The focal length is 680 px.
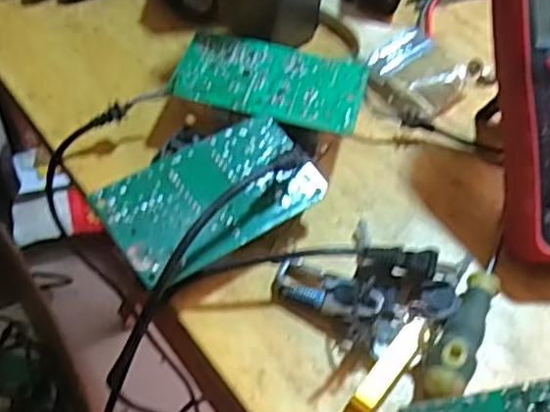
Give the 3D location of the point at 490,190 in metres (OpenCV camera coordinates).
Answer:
(0.143, -0.010, 0.450)

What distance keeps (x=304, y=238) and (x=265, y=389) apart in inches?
3.97

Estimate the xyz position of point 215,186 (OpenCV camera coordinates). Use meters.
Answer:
(-0.035, -0.011, 0.400)

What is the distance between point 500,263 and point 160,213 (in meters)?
0.207

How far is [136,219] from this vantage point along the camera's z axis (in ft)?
1.248

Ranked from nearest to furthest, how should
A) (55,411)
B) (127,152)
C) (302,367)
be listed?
1. (302,367)
2. (127,152)
3. (55,411)

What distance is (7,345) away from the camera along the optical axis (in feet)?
3.030

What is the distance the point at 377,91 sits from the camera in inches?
19.61

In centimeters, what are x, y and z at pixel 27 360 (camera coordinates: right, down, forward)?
(-30.1, 18.8, 83.6)

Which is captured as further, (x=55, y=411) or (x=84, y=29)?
(x=55, y=411)

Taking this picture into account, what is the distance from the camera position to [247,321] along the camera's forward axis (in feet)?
1.256

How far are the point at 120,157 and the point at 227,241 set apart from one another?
114 mm

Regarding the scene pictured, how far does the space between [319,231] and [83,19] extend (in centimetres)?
26.6

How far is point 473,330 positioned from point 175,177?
0.615 ft

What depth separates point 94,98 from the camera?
19.15 inches

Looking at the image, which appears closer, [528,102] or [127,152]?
[528,102]

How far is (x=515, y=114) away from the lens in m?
0.402

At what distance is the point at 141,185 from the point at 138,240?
1.38 inches

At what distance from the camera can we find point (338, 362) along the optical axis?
369 mm

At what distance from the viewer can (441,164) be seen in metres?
0.466

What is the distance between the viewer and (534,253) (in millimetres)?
392

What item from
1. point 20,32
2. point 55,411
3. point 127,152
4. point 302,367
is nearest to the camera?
point 302,367

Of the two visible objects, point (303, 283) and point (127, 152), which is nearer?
point (303, 283)
